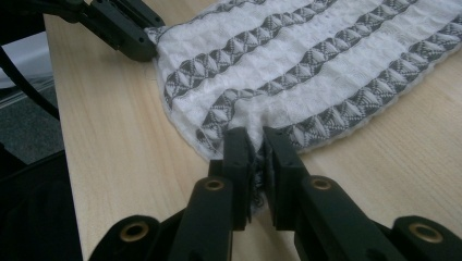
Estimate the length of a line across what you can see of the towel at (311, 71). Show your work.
Real span ~ 13.8 cm
Opposite edges: (160, 84), (442, 61)
Apparent span = sqrt((442 - 160)**2 + (84 - 61)**2) = 283 px
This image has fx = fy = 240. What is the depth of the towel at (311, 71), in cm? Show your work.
Depth = focal length * real span / apparent span = 240 * 13.8 / 283 = 11.7 cm
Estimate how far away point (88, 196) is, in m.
0.11
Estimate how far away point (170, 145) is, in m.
0.12
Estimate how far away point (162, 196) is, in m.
0.11
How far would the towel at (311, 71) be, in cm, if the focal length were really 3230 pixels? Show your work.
Depth = focal length * real span / apparent span = 3230 * 13.8 / 283 = 157.5 cm
